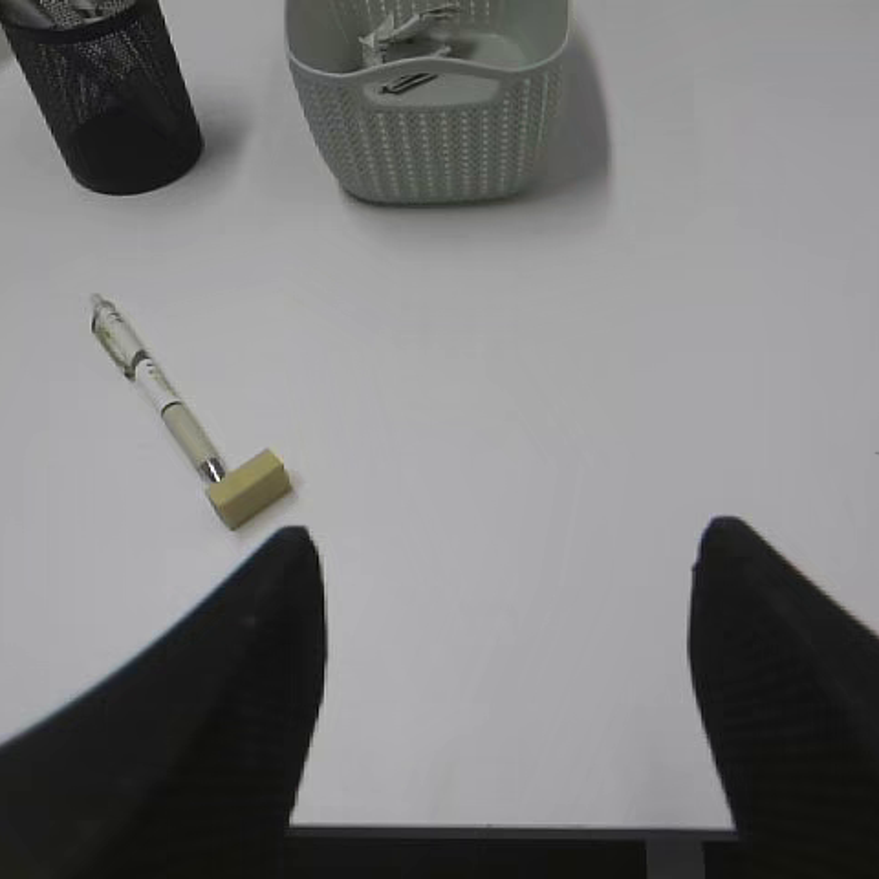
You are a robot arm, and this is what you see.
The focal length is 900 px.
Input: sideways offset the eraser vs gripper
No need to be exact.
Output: left 4 inches
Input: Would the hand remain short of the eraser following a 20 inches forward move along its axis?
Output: no
